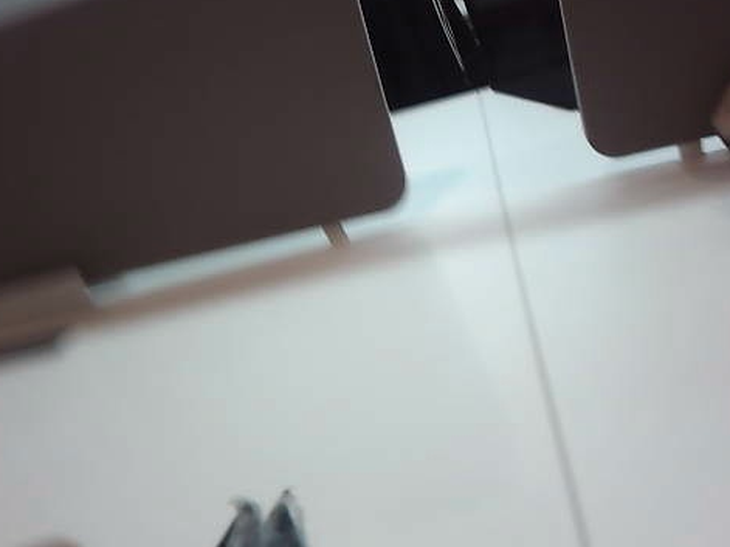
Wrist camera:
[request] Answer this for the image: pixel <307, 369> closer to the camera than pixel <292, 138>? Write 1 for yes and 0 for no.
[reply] 1
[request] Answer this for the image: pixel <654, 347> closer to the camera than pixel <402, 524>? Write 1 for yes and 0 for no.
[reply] 0
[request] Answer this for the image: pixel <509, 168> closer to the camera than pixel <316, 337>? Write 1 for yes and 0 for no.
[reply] 0
